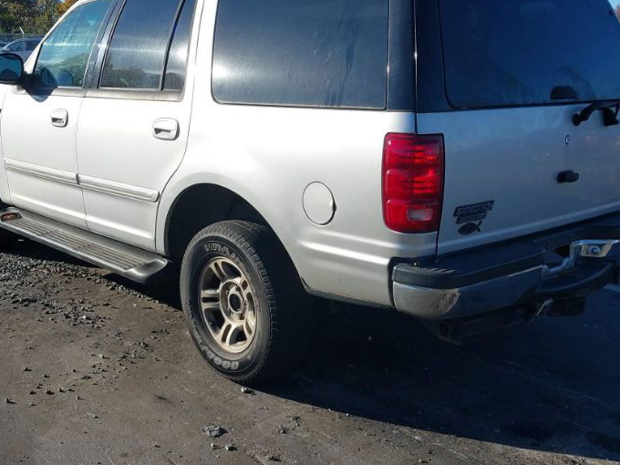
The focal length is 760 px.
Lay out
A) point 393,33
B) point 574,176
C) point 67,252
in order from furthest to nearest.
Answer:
point 67,252 > point 574,176 > point 393,33

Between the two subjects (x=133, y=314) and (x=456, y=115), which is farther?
(x=133, y=314)

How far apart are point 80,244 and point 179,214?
1034 millimetres

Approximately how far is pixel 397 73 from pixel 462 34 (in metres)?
0.44

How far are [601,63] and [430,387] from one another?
2.03 m

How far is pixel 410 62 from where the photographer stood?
10.8ft

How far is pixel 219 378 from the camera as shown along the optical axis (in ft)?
13.9

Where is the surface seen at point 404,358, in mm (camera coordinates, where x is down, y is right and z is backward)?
(745, 556, -4566)

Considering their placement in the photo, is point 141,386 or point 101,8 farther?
point 101,8

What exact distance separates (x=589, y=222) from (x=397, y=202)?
1.47m

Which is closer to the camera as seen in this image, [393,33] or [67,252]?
[393,33]

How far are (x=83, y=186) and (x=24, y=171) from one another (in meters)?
0.91

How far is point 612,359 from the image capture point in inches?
182

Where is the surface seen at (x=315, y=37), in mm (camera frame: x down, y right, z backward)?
(-955, 29, -3674)

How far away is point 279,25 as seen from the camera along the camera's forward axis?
152 inches

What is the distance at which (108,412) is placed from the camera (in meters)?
3.81

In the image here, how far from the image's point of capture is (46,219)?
223 inches

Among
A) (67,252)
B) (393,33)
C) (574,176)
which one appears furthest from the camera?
(67,252)

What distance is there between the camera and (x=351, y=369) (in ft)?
14.4

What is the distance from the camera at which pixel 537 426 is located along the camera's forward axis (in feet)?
12.5

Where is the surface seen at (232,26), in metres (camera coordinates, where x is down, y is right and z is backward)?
(-1.14, -0.43, -4.11)

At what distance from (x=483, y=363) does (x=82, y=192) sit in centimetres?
282

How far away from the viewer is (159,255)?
15.2 ft
